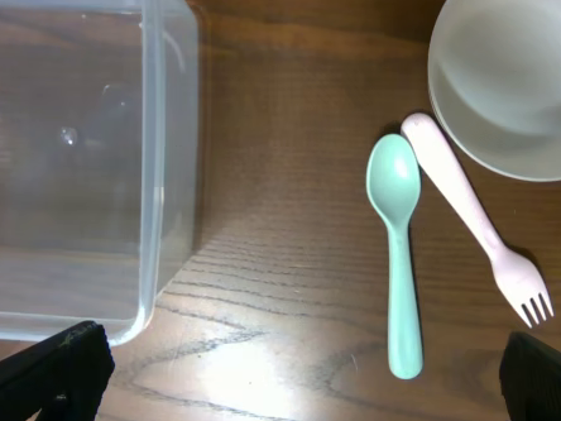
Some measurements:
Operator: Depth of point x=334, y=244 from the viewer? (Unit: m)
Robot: 0.268 meters
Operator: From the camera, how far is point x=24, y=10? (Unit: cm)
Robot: 27.0 centimeters
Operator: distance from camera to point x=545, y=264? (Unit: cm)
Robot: 25.4 centimeters
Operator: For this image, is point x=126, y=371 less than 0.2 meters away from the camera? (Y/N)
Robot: N
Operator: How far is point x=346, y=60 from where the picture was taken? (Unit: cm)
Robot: 25.3 centimeters
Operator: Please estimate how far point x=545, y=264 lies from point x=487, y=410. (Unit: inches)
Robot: 4.2 inches
